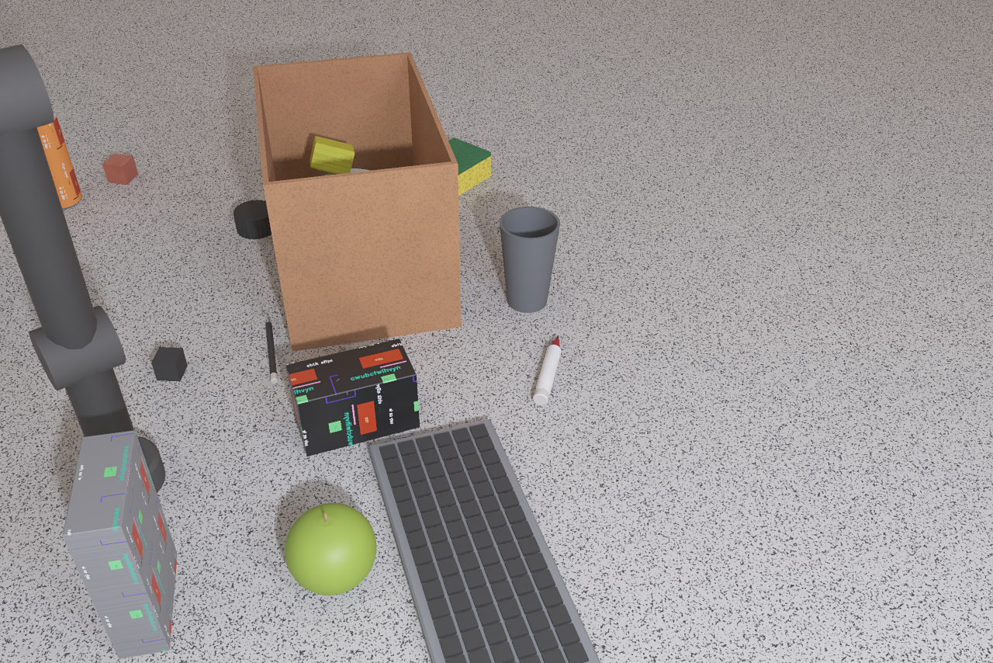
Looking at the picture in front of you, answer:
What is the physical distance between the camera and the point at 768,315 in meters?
1.12

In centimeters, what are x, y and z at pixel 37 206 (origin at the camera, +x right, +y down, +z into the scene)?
(-33.5, -9.1, 67.1)

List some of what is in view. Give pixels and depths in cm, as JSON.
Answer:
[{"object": "cap", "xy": [252, 220], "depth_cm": 122.7}]

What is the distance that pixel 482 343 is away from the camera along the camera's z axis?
3.538 ft

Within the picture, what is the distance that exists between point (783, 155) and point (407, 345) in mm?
721

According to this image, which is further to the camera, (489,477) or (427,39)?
(427,39)

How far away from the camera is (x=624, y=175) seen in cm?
138.6

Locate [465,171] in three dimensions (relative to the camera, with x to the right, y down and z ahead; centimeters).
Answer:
(-4.5, -22.9, 132.2)

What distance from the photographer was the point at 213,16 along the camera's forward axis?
187.3cm

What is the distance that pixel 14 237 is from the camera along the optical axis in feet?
2.25

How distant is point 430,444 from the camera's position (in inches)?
36.56

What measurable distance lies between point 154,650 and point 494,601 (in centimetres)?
28.5

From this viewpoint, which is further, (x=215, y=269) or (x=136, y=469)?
(x=215, y=269)

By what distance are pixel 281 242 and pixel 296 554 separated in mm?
350

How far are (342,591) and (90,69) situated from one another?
1.28m

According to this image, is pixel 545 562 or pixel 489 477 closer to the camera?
pixel 545 562

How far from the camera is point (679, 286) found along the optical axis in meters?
1.17

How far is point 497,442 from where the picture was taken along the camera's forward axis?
935mm
